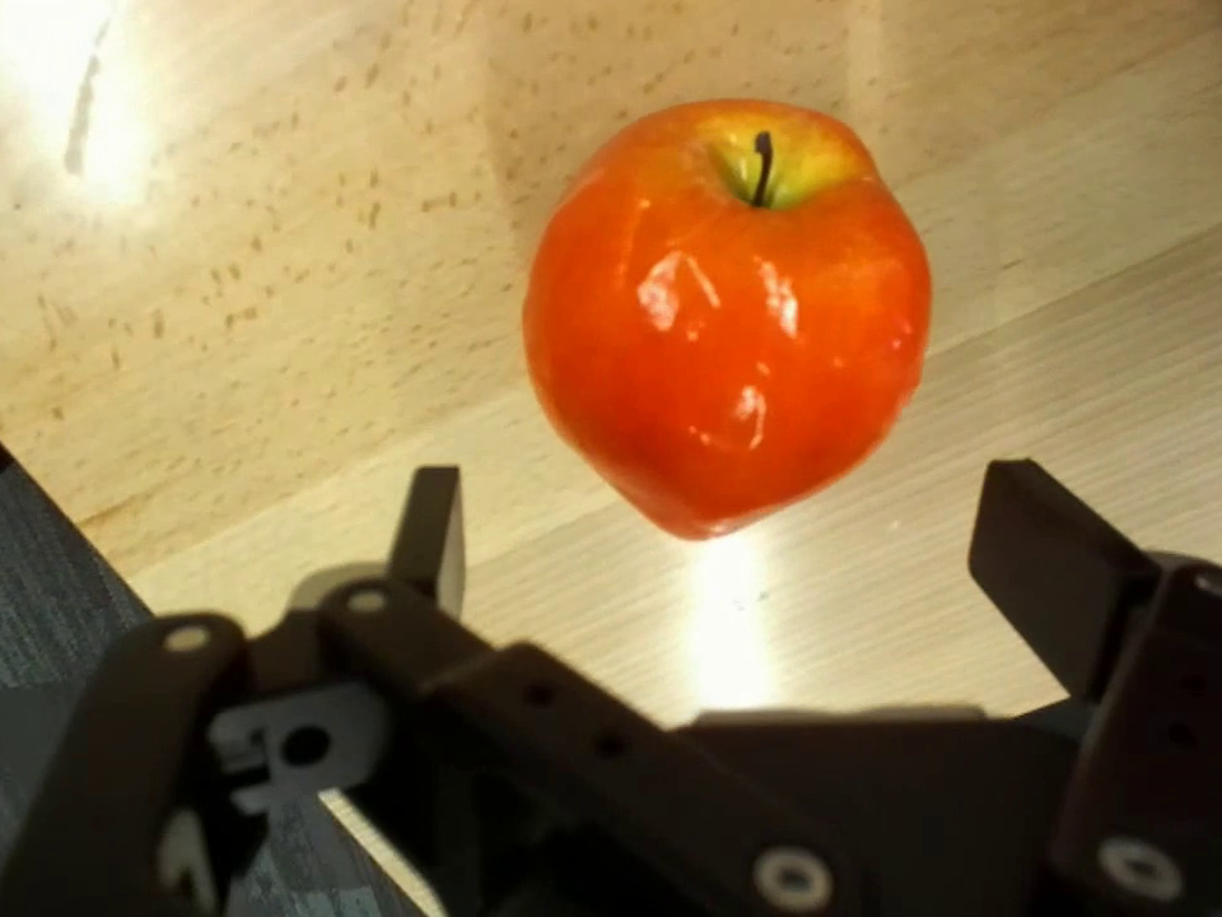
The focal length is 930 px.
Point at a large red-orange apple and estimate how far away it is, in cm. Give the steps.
Location: (730, 305)
Opposite edges: (547, 417), (896, 202)
Apparent size = sqrt((896 - 547)^2 + (417 - 202)^2) = 410 px
Physical size ≈ 7.6 cm
Depth = focal length * physical size / apparent size = 930 * 7.6 / 410 = 17.2 cm
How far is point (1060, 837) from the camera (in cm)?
7.0
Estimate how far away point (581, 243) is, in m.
0.168
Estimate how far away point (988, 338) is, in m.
0.232
